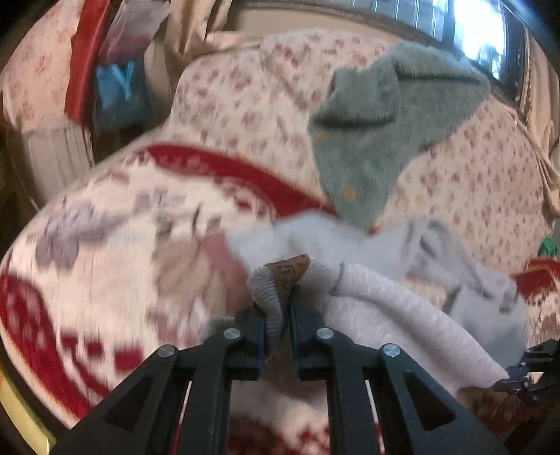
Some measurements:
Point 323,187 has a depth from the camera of 434 millimetres.
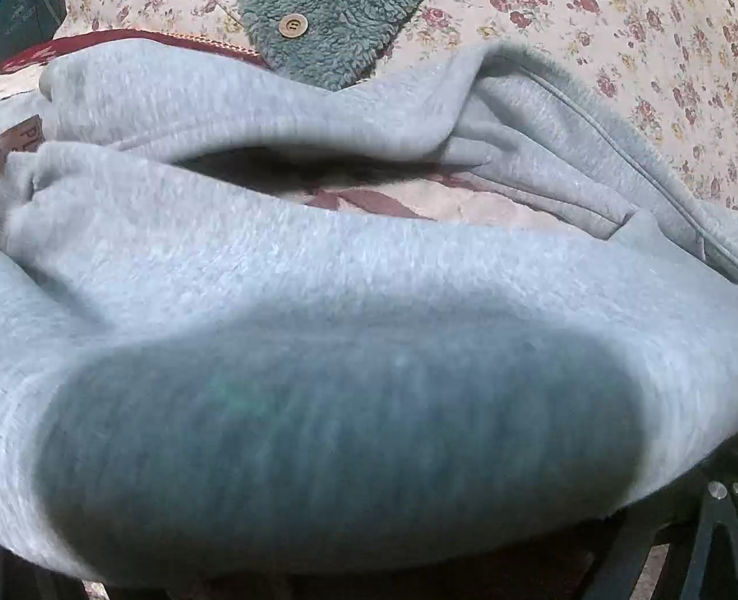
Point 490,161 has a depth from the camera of 258 millimetres.
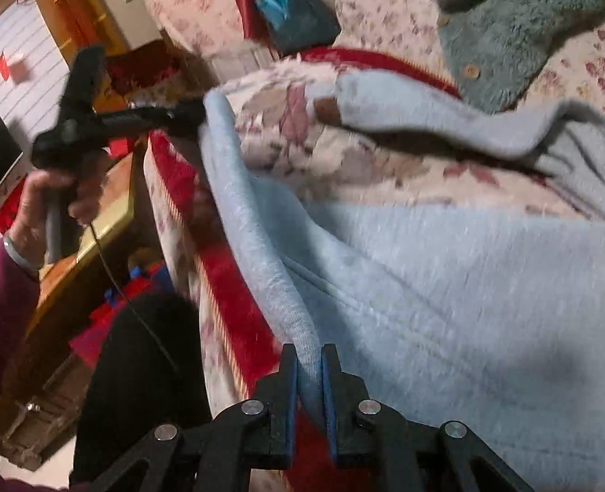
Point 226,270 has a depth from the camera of 278 millimetres.
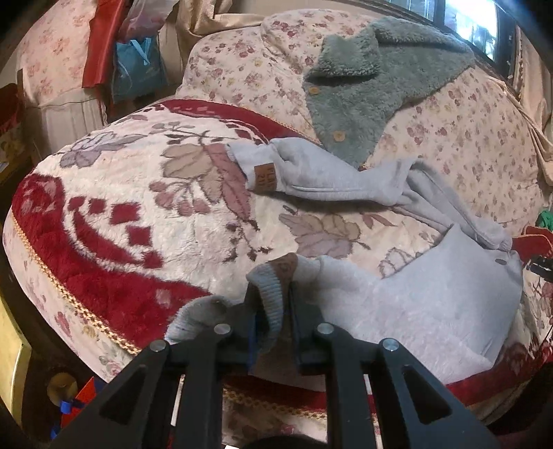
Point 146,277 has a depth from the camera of 157 millimetres.
